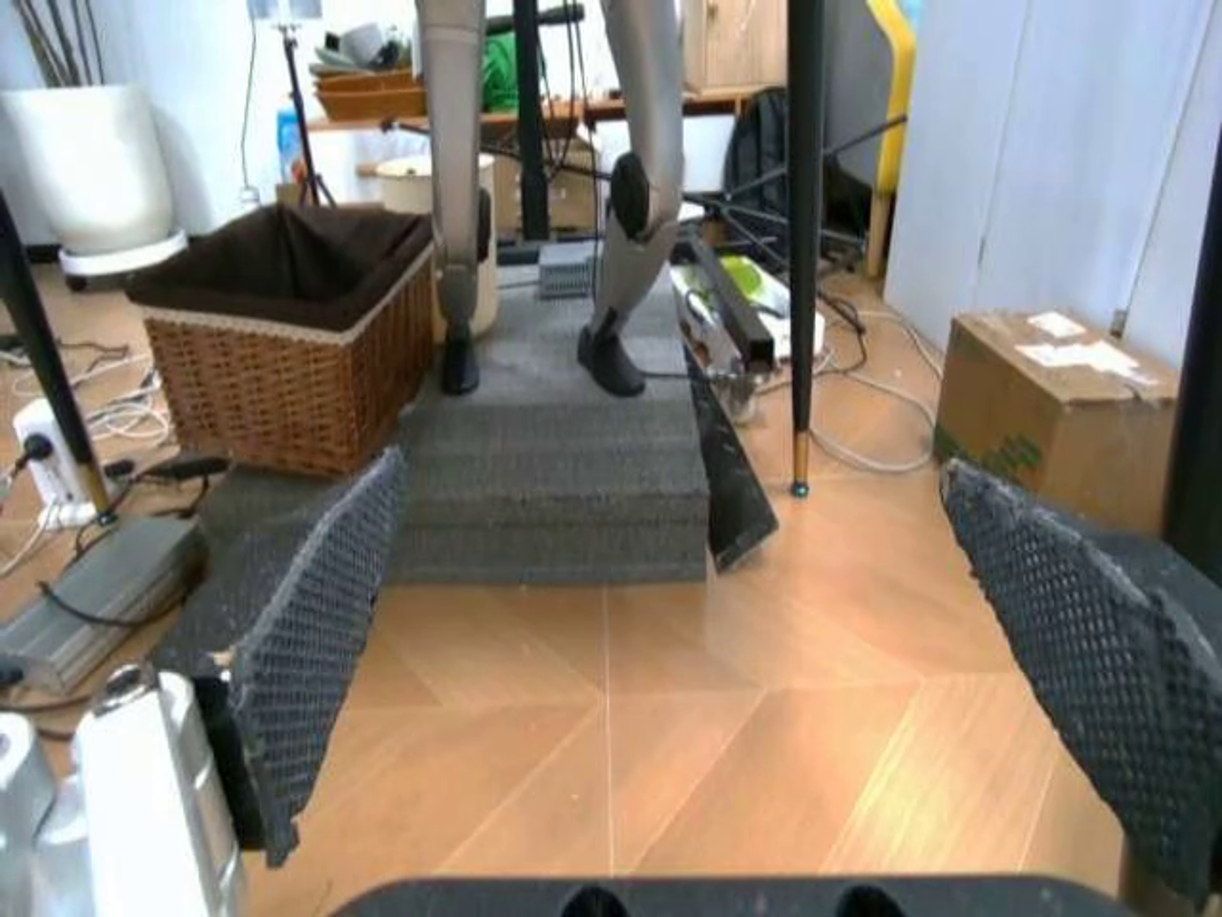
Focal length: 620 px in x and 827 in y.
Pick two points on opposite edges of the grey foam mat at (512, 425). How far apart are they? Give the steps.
Actual span ≈ 48.6 cm
Edge pixels: (400, 425), (695, 425)
Span in the image = 695 - 400 = 295 px
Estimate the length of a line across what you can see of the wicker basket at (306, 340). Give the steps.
Actual span ≈ 42.9 cm
Edge pixels: (149, 340), (430, 340)
Span in the image = 430 - 149 = 281 px
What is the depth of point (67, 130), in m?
1.875
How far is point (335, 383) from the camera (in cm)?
86.6
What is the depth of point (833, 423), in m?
1.196
